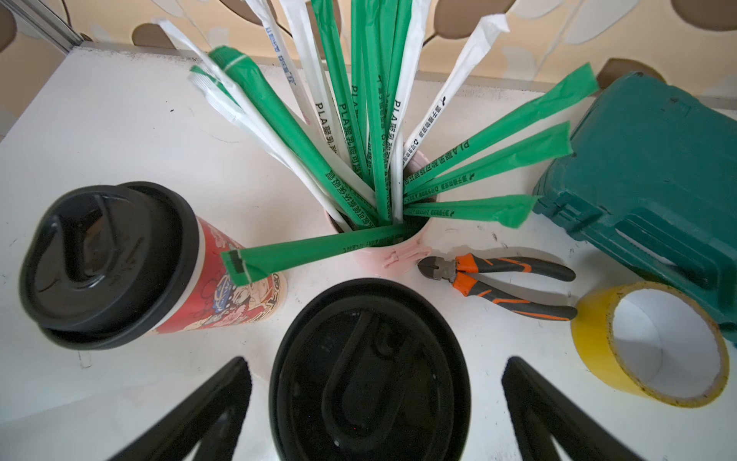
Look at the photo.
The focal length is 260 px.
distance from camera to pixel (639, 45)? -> Estimated at 12.6 inches.
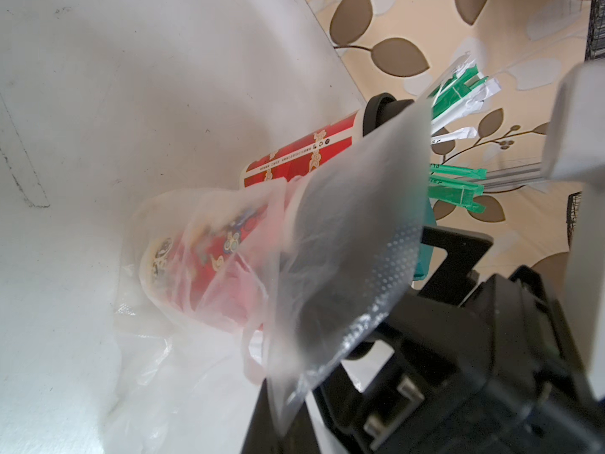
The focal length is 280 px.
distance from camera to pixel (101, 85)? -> Estimated at 8.6 inches.
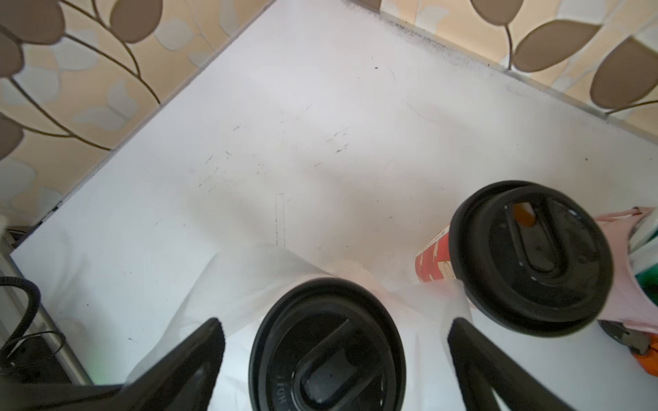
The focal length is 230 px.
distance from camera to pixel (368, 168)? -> Estimated at 13.9 inches.
